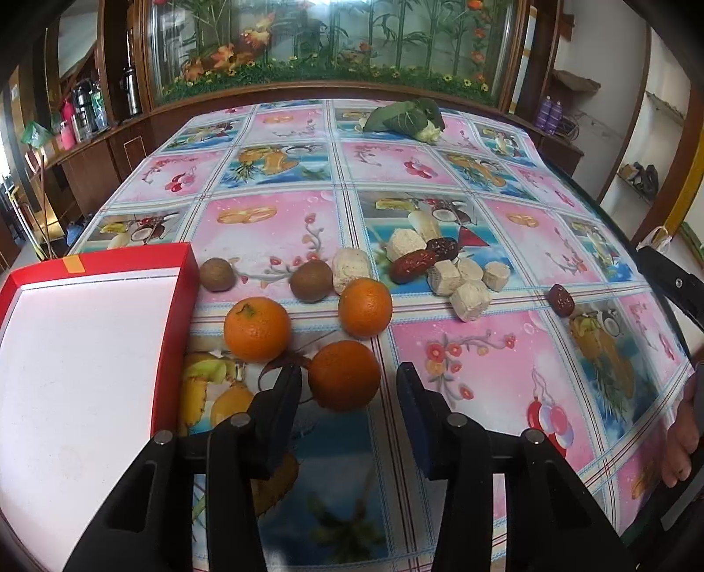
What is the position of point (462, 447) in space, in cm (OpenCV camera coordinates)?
(3.1, 4.2, 6.3)

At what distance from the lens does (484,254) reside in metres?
0.206

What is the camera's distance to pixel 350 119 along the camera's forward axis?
400mm

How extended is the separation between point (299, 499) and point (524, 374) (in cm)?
14.5

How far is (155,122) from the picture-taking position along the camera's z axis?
2.755ft

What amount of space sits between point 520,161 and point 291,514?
0.603 m

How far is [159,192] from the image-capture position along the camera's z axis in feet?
0.790

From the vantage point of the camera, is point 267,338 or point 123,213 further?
point 123,213

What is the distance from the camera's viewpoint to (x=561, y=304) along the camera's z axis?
166 millimetres

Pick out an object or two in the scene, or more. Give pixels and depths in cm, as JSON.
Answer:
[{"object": "lone date", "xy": [561, 300], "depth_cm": 16.6}, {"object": "leafy cauliflower", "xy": [407, 118], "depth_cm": 35.1}, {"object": "red box", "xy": [185, 282], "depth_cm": 13.7}]

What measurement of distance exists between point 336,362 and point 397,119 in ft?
1.330

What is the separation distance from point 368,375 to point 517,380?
0.324 feet

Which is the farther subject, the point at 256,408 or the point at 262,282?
the point at 262,282

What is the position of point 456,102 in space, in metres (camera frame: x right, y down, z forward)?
(0.509, -0.929, 0.972)

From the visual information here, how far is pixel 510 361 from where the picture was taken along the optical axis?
14.6 centimetres

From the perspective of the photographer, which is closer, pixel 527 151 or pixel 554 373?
pixel 554 373

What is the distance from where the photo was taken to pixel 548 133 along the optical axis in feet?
3.153

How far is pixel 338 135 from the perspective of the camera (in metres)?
0.358
